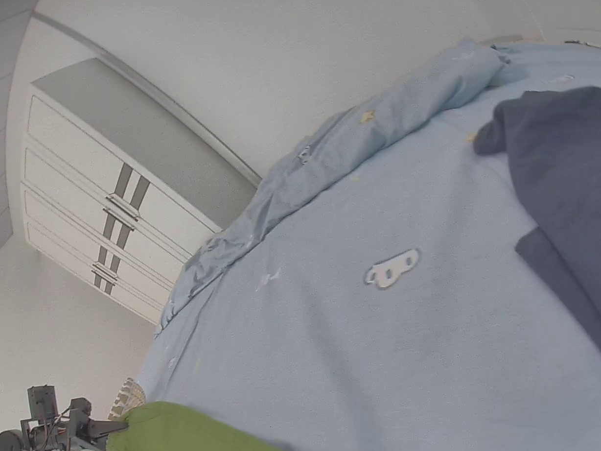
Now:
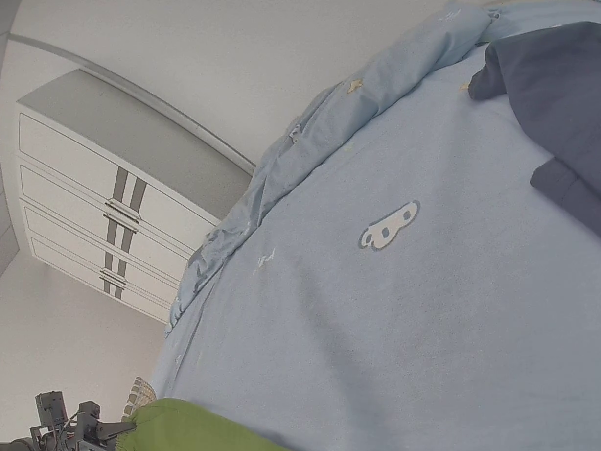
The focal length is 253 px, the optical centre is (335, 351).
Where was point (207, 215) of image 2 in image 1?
[207, 221]
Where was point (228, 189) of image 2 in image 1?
[230, 196]
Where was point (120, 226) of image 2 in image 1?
[118, 222]
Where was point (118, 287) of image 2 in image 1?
[109, 282]
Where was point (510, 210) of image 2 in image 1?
[495, 271]
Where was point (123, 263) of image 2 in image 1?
[116, 259]
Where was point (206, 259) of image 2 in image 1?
[204, 265]
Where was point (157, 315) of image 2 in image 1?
[146, 315]
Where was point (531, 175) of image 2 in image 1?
[516, 241]
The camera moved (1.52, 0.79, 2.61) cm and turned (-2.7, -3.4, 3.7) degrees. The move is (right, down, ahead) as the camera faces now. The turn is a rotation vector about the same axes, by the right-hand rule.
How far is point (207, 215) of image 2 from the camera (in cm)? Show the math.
Match in image 1: (207, 221)
Lens distortion: too large to triangulate
Depth: about 113.2 cm
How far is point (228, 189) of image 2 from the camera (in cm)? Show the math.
Match in image 1: (230, 196)
Lens distortion: too large to triangulate
Depth: about 123.1 cm
